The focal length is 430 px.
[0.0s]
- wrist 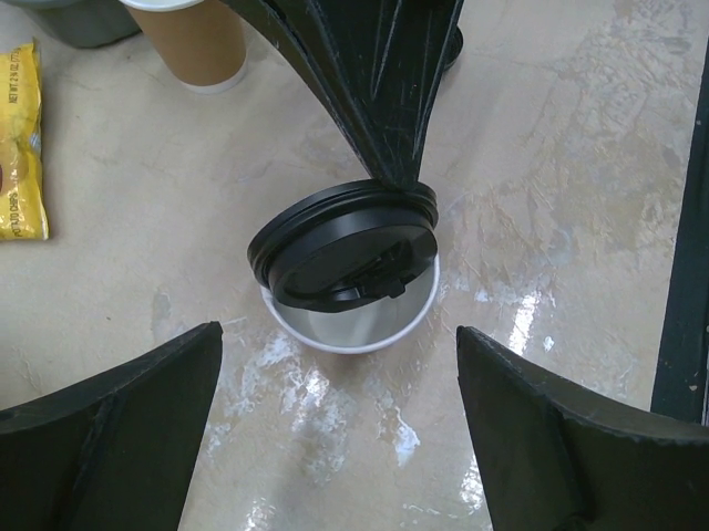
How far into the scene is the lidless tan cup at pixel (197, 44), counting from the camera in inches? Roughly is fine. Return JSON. {"value_in": 13}
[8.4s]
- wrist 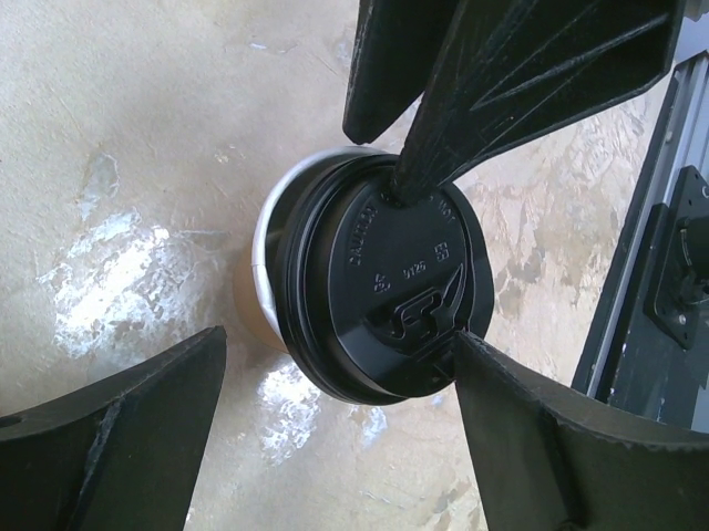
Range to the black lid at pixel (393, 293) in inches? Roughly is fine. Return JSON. {"value_in": 6}
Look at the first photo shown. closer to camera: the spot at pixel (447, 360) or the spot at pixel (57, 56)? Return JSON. {"value": "spot at pixel (447, 360)"}
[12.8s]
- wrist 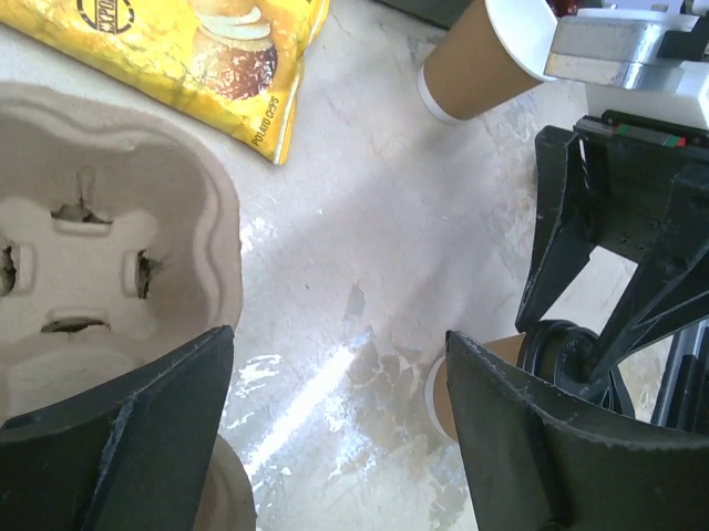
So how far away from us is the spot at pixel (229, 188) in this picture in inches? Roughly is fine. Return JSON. {"value_in": 7}
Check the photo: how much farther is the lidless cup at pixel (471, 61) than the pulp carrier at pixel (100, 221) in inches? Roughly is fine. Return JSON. {"value_in": 5}
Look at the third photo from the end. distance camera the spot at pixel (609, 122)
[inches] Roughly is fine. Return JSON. {"value_in": 14}
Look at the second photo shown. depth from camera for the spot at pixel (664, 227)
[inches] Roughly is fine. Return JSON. {"value_in": 17}
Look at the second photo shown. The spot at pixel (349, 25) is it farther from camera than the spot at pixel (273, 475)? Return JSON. {"value": true}
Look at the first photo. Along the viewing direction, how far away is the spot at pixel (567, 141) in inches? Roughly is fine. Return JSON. {"value_in": 14}
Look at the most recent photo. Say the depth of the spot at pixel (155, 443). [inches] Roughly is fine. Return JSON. {"value_in": 4}
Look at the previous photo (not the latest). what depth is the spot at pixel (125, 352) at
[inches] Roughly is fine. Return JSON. {"value_in": 8}
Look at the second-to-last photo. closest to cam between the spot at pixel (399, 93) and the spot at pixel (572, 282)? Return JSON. {"value": "spot at pixel (399, 93)"}
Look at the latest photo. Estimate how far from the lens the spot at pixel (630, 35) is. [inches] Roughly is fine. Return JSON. {"value_in": 6}
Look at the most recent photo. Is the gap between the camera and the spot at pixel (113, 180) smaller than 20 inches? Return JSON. {"value": true}
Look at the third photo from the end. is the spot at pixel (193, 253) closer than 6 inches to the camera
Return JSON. {"value": false}
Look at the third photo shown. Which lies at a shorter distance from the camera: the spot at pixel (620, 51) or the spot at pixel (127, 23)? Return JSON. {"value": "spot at pixel (620, 51)"}
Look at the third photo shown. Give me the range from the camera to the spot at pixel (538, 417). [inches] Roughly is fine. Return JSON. {"value_in": 3}
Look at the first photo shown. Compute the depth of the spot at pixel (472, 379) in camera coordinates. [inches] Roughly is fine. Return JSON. {"value_in": 5}
